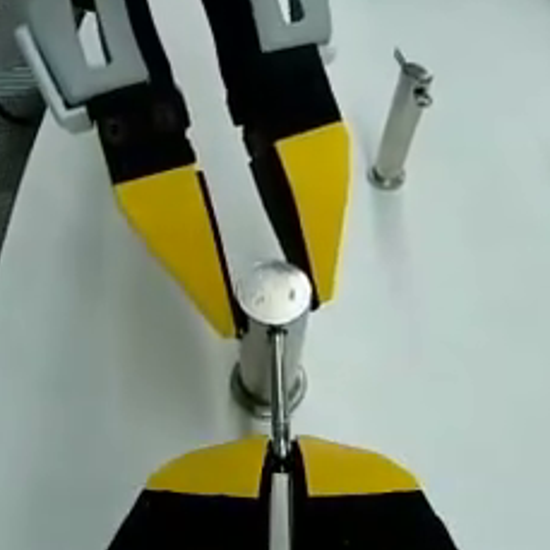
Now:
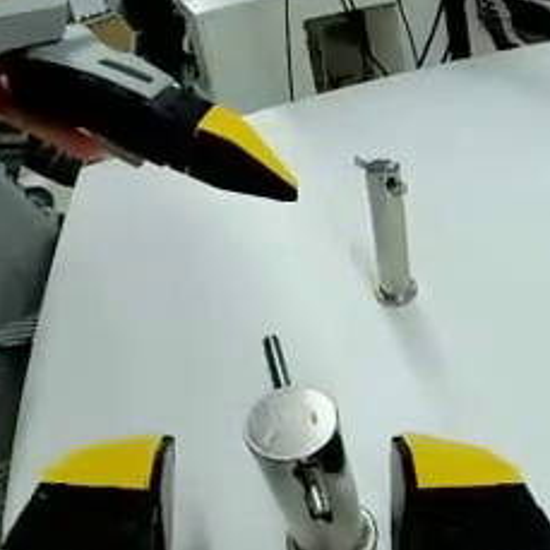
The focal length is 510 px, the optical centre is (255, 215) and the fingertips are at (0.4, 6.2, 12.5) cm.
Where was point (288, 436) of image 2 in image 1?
[270, 305]
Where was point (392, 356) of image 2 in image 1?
[364, 235]
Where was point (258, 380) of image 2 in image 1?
[253, 213]
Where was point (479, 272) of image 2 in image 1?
[462, 190]
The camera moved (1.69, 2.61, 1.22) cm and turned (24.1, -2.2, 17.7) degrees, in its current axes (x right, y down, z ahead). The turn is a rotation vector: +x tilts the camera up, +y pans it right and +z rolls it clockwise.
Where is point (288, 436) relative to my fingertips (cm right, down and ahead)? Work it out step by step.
Same point in image 1: (270, 305)
Lens distortion: too large to triangulate
Depth by eye ≈ 9.1 cm
Right of the camera ≈ 0.6 cm
Down from the camera ≈ 4.2 cm
Offset = (right, down, depth) - fingertips = (0.6, 4.2, 9.1) - (0.4, 6.2, 12.5) = (0.2, -2.0, -3.4) cm
Between the fingers? no
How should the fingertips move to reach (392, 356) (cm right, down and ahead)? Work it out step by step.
Same point in image 1: (364, 235)
Lens distortion: too large to triangulate
Depth by eye ≈ 18.6 cm
Right of the camera ≈ 5.3 cm
Down from the camera ≈ 5.4 cm
Offset = (right, down, depth) - fingertips = (5.3, 5.4, 18.6) - (0.4, 6.2, 12.5) = (4.9, -0.8, 6.1) cm
Between the fingers? no
